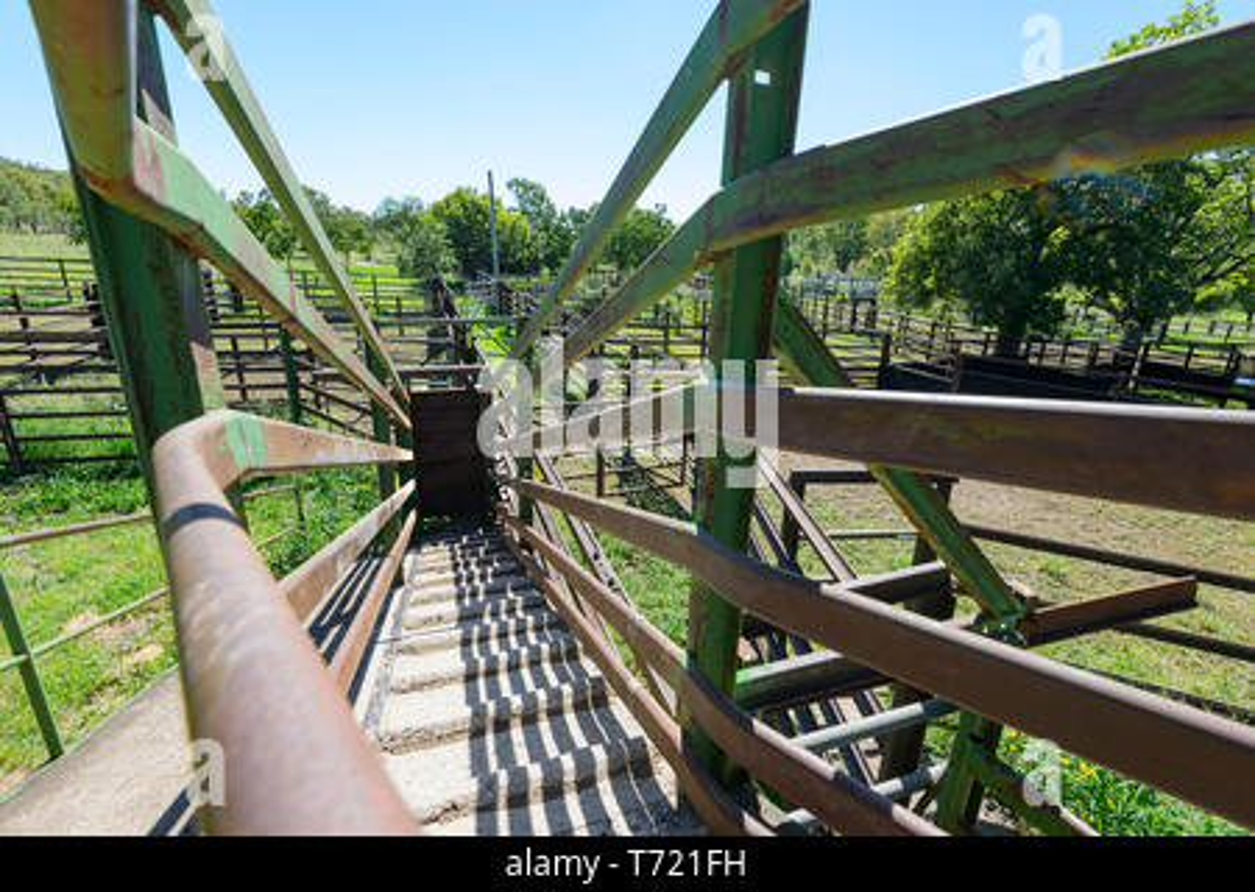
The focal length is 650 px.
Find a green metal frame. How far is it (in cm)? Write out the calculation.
Pixel: (743, 330)
Opposite edges: (704, 759), (793, 12)
Apparent size = √((793 − 704)² + (759 − 12)²) = 752 px
Real size ≈ 157.1 cm
Distance = focal length × real size ÷ apparent size = 650 × 157.1 ÷ 752 = 135.8 cm
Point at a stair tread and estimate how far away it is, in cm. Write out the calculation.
Pixel: (587, 815)
Opposite edges: (428, 829), (687, 806)
Apparent size = √((687 − 428)² + (829 − 806)²) = 260 px
Real size ≈ 74.5 cm
Distance = focal length × real size ÷ apparent size = 650 × 74.5 ÷ 260 = 186.2 cm
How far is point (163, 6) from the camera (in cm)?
120.4
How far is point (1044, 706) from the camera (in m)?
0.982
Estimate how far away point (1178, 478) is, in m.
0.840
